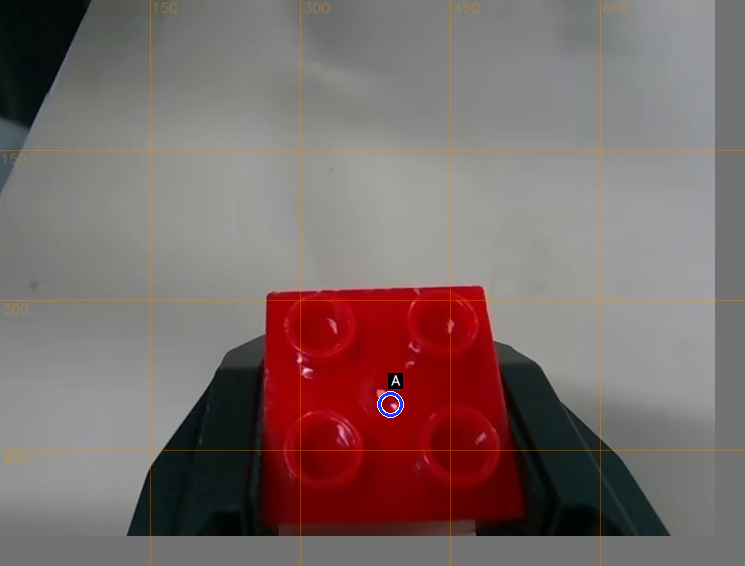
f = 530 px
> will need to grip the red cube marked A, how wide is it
3.2 centimeters
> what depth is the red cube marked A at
6.8 centimeters
